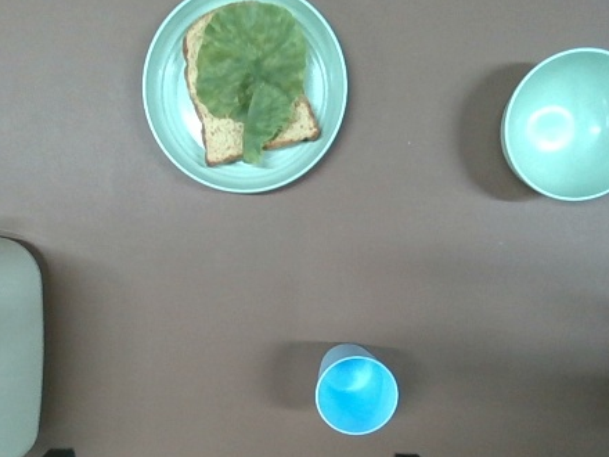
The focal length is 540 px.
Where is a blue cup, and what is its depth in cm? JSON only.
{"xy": [357, 392], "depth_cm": 57.1}
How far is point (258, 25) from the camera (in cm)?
50.6
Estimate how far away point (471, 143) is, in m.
0.54
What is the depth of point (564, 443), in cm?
58.9
